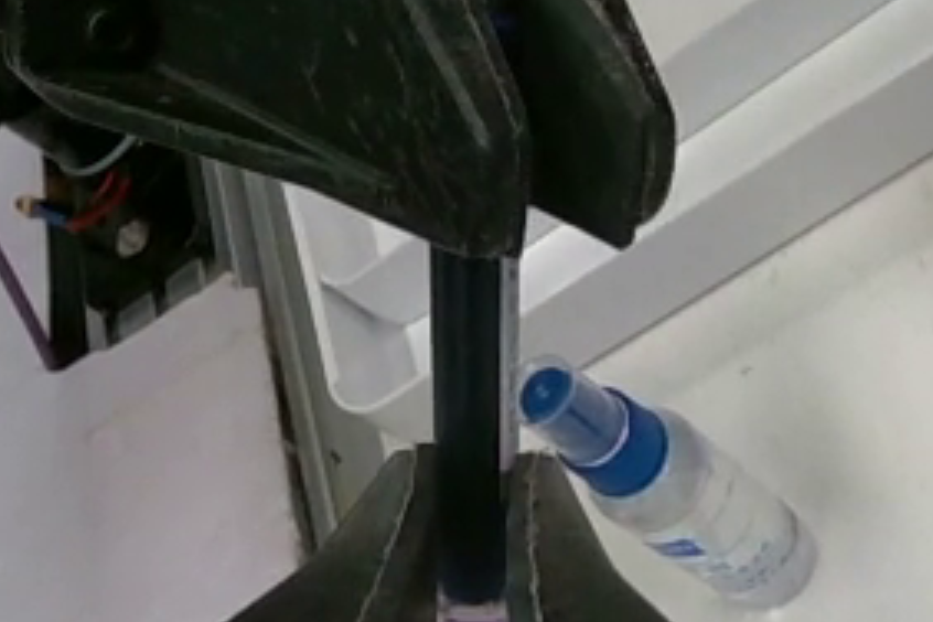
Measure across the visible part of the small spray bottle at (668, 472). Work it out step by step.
Actual size: about 3.0 cm
Endpoints: (624, 529), (700, 433)
Size in pixels = sqrt((700 - 624)^2 + (529 - 433)^2) = 122 px
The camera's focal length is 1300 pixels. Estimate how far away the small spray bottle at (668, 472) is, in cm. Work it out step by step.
Distance from the camera = focal length * actual size / size in pixels = 1300 * 3.0 / 122 = 32.0 cm
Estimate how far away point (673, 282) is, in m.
0.419
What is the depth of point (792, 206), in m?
0.406
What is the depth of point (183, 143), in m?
0.149
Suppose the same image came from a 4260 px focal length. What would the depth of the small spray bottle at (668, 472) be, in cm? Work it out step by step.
Distance from the camera = focal length * actual size / size in pixels = 4260 * 3.0 / 122 = 104.8 cm
